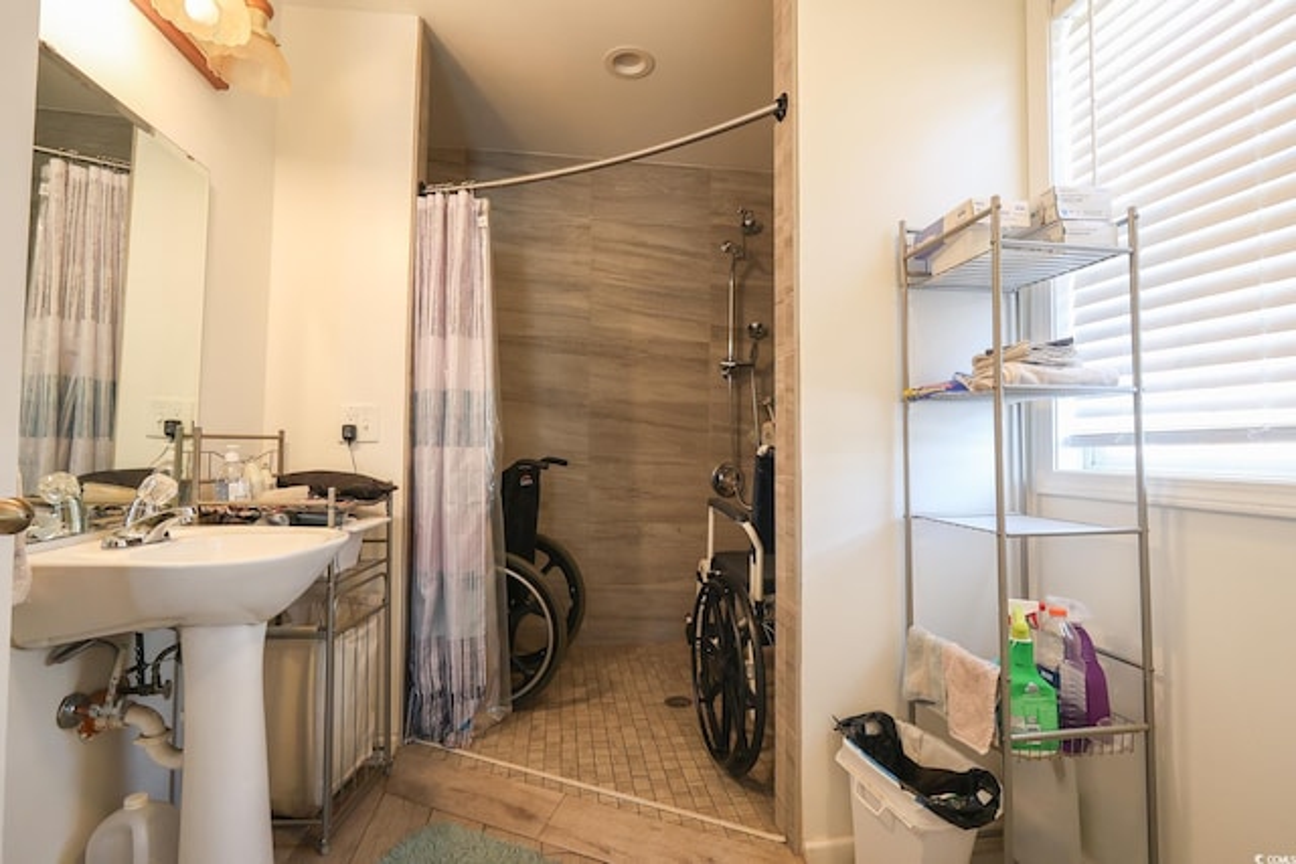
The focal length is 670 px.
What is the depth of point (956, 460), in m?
1.521
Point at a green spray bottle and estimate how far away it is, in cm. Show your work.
Location: (1029, 690)
Edges: (1015, 610), (1039, 751)
Apparent span = sqrt((1039 - 1015)^2 + (751 - 610)^2) = 143 px
Actual span: about 26.1 cm
Distance from the camera = focal length * actual span / apparent span = 670 * 26.1 / 143 = 122.3 cm
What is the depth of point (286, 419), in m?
1.868
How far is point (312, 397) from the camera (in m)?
1.871
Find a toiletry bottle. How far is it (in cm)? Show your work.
Location: (1090, 664)
Edges: (1068, 597), (1098, 739)
Apparent span = sqrt((1098 - 1068)^2 + (739 - 597)^2) = 145 px
Actual span: about 27.2 cm
Distance from the camera = focal length * actual span / apparent span = 670 * 27.2 / 145 = 125.7 cm
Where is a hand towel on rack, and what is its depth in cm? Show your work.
Location: (970, 697)
Edges: (960, 646), (979, 751)
Apparent span = sqrt((979 - 960)^2 + (751 - 646)^2) = 107 px
Actual span: about 19.7 cm
Distance from the camera = focal length * actual span / apparent span = 670 * 19.7 / 107 = 123.4 cm
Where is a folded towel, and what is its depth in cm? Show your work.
Location: (1043, 377)
Edges: (968, 379), (1116, 377)
Apparent span = sqrt((1116 - 968)^2 + (379 - 377)^2) = 148 px
Actual span: about 27.5 cm
Distance from the camera = focal length * actual span / apparent span = 670 * 27.5 / 148 = 124.5 cm
